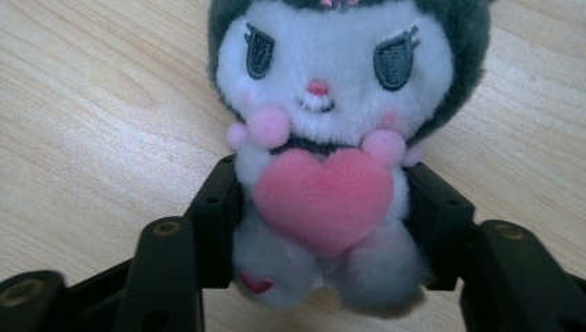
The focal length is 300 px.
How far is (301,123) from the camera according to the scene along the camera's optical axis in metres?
0.071

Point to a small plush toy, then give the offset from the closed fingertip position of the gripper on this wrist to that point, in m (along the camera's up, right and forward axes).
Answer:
(318, 68), offset (0.028, -0.003, -0.045)

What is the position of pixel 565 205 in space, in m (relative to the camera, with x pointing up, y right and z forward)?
(-0.015, 0.104, 0.114)

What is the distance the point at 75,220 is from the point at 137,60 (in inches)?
2.72

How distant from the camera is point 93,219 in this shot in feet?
0.395

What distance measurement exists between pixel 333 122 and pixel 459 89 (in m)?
0.031

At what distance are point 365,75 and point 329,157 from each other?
0.020 metres

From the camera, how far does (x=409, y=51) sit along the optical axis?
6.4cm

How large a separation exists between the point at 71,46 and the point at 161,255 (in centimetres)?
10.1

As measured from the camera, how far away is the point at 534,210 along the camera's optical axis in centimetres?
11.5

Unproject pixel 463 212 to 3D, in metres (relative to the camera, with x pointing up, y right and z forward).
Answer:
(-0.011, 0.040, 0.070)

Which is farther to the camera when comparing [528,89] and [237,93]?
[528,89]

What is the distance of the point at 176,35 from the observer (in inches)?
4.41

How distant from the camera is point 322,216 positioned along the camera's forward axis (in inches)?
2.77

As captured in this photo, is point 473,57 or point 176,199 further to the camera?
point 176,199

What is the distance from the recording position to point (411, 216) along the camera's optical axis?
83 mm

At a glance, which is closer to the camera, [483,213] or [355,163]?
[355,163]

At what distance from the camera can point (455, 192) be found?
7.6cm
